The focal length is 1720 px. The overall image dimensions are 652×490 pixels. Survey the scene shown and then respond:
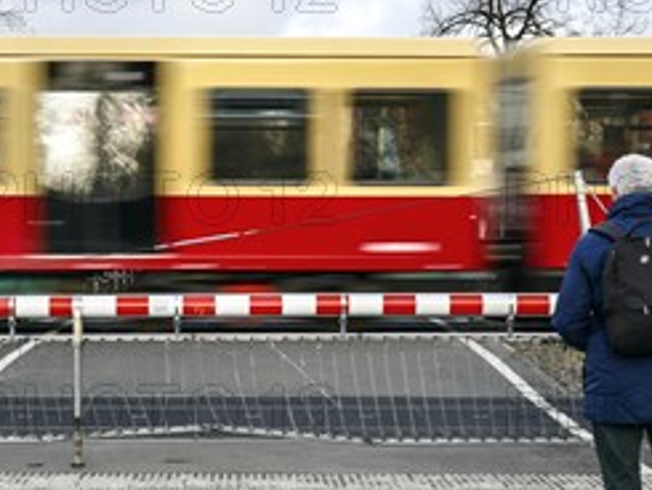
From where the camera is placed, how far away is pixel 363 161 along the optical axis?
19520 mm

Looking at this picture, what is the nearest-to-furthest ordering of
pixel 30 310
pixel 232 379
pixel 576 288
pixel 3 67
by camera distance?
pixel 576 288, pixel 30 310, pixel 232 379, pixel 3 67

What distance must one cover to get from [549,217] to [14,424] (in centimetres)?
882

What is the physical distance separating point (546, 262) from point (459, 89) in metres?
2.18

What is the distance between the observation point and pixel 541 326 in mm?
12908

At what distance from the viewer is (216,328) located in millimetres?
18172

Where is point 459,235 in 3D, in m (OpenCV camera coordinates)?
(1.50, -0.10, 19.66)

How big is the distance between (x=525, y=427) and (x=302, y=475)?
256 centimetres

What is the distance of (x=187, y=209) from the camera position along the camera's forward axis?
19.4 m

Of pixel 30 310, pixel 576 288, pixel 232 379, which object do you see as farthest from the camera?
pixel 232 379

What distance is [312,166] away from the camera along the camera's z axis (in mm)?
19520

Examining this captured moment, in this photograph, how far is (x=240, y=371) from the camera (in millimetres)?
14218

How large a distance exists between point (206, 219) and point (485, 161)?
10.6 ft

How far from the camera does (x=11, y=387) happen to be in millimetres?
14827

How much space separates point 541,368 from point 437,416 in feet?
9.49

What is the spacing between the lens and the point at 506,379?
14.8 meters

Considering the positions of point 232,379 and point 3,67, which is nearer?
point 232,379

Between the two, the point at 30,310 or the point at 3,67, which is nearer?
the point at 30,310

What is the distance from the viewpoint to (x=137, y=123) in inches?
766

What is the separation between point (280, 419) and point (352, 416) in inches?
23.0

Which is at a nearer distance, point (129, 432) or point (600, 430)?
point (600, 430)

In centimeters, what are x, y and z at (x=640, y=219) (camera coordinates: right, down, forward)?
(119, -10, 663)

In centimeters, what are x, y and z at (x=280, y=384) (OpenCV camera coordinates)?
(-37, 113, 1396)
